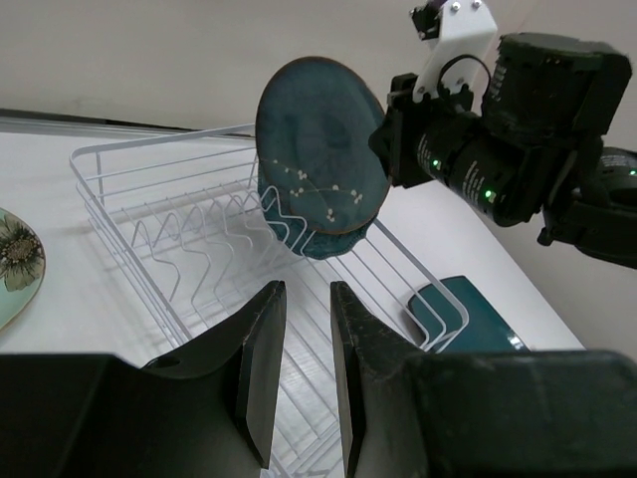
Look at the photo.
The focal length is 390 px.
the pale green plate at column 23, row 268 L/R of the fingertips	left
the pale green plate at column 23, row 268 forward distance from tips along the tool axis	15.1 centimeters
